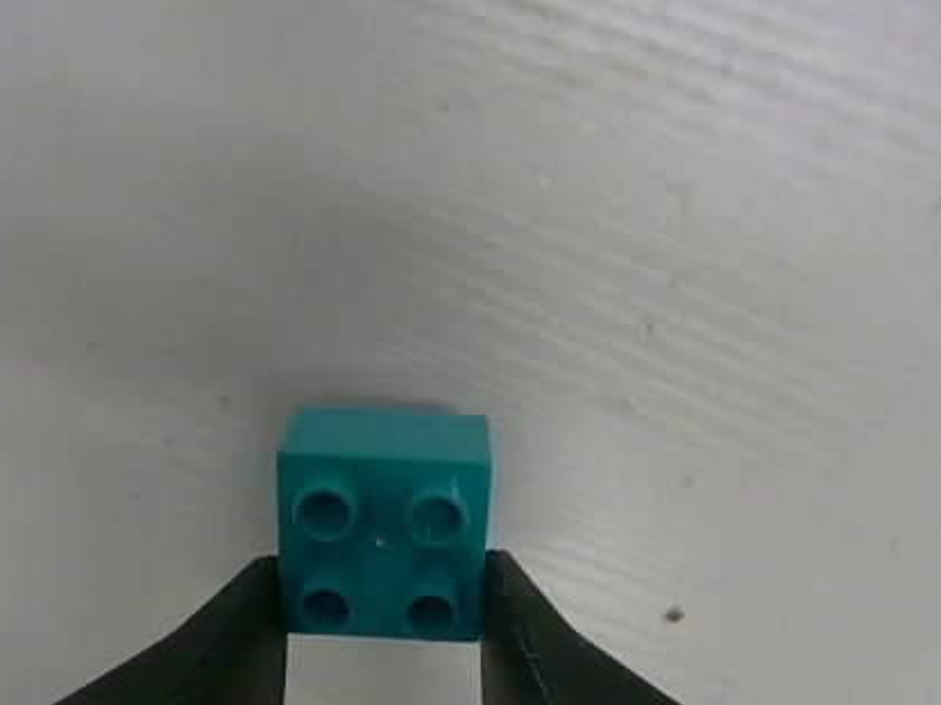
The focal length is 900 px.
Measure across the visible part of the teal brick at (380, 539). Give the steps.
Actual size ≈ 3.5 cm
Edge pixels: (375, 636), (387, 410)
Apparent size = √((387 − 375)² + (636 − 410)²) = 226 px
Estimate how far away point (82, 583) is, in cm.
17.2
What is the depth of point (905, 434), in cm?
16.2
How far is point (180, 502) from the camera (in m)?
0.166
